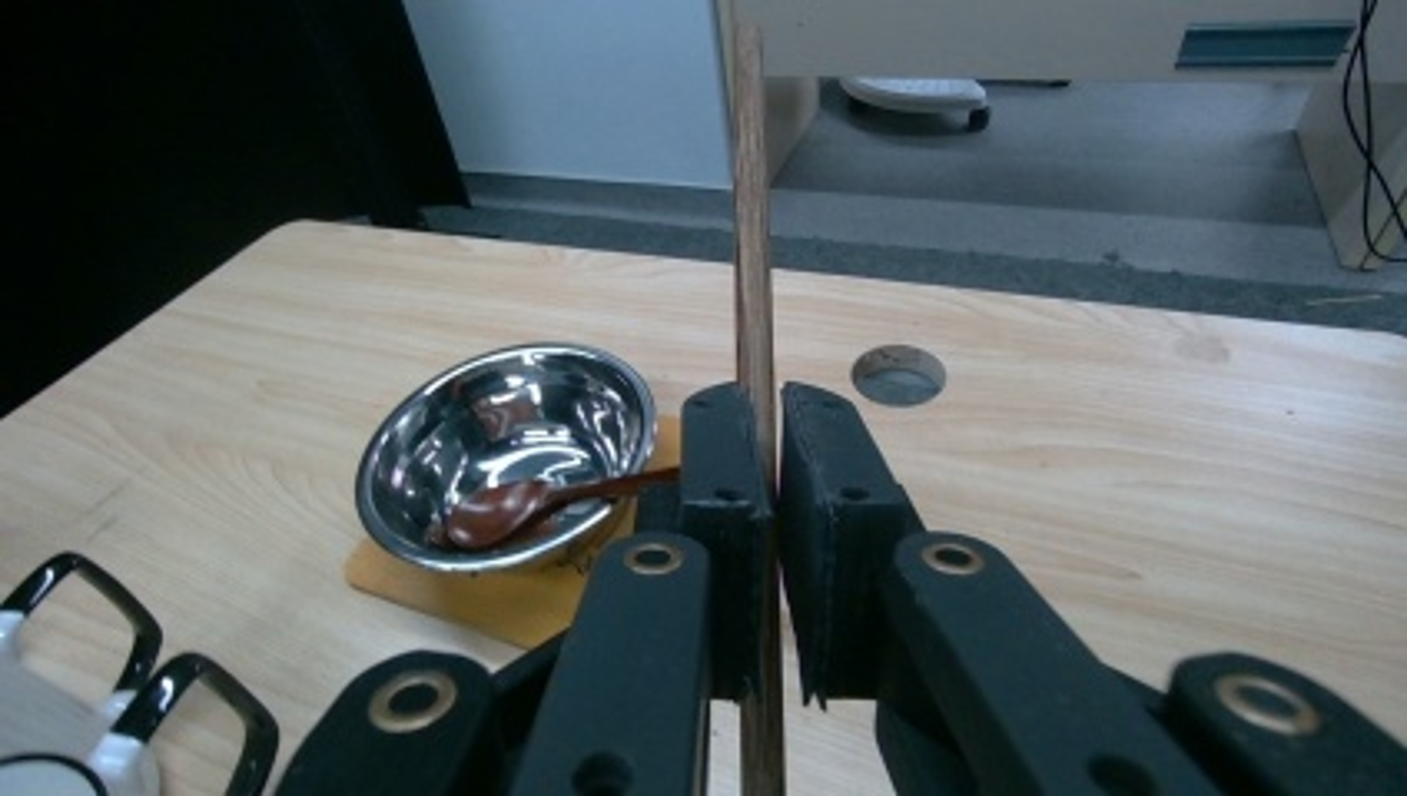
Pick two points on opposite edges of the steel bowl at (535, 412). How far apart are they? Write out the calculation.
Physical size ≈ 13.3 cm
Edges: (356, 483), (654, 433)
Size in the image = √((654 - 356)² + (483 - 433)²) = 302 px
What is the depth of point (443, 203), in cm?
165.9
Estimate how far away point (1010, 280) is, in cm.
138.3
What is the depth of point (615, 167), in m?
1.736
